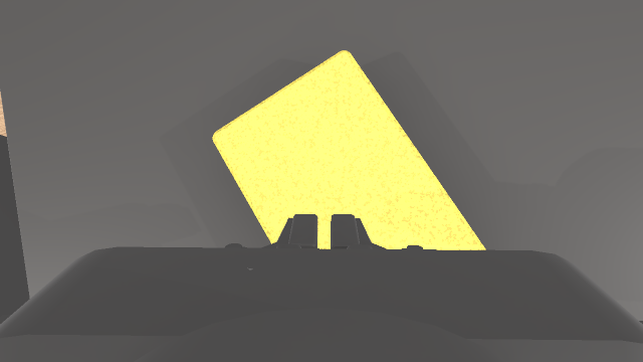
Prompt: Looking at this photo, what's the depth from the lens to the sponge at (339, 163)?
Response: 7.1 inches or so.

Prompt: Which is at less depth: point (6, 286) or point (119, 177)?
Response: It looks like point (119, 177) is nearer.

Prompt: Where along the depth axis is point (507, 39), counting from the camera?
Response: I'd estimate 8.0 inches.

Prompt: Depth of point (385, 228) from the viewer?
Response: About 6.8 inches.

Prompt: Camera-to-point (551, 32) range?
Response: 7.9 inches from the camera.

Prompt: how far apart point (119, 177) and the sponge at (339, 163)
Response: Approximately 4.6 inches.

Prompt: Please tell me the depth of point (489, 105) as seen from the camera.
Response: It's roughly 7.9 inches from the lens.

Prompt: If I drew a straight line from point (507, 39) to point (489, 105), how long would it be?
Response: Around 1.3 inches, point to point.

